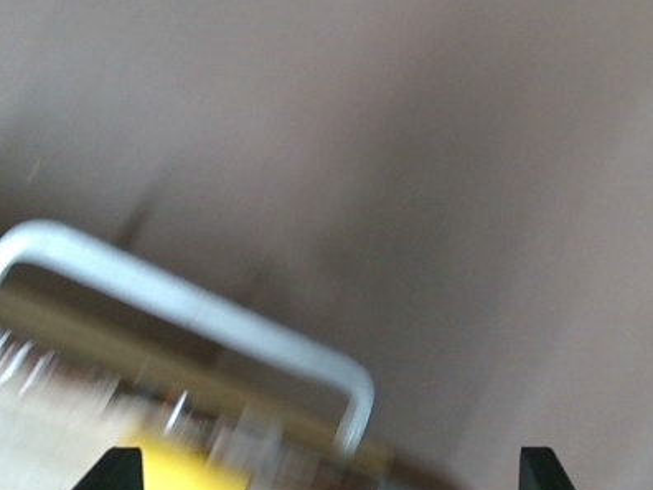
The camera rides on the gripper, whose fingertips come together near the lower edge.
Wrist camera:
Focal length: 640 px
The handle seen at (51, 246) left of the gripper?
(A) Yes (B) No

A

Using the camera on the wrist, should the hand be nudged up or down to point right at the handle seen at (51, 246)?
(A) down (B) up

B

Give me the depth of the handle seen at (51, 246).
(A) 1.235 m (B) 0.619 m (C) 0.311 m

C

